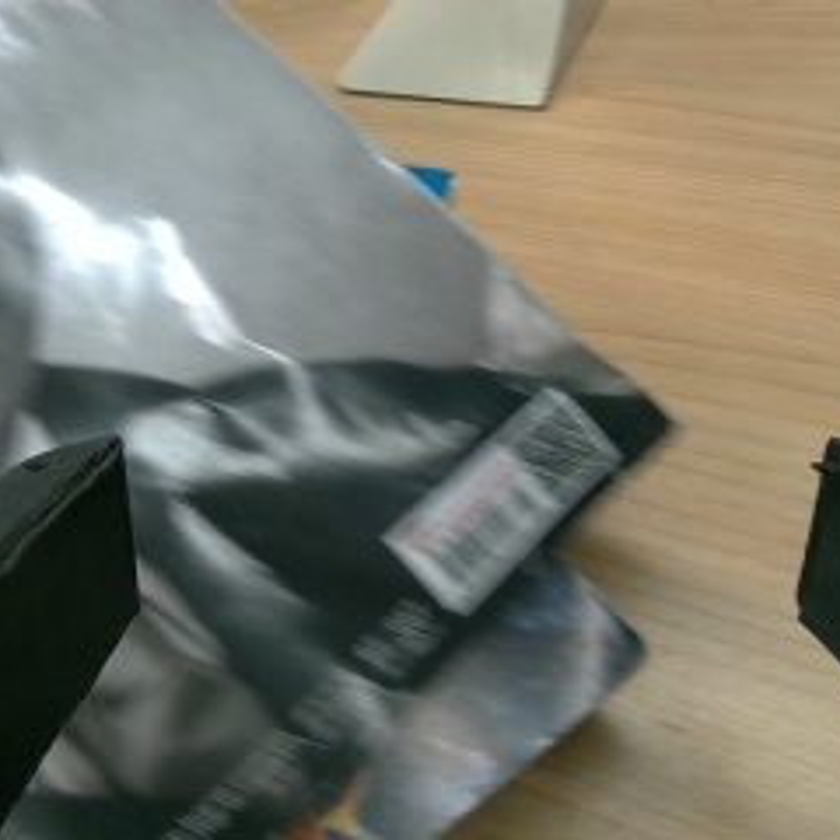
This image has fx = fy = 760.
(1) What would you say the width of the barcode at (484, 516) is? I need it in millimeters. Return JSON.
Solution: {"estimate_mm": 16}
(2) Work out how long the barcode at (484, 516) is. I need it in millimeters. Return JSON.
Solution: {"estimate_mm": 38}
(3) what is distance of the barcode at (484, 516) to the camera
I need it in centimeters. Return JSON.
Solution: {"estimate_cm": 11.9}
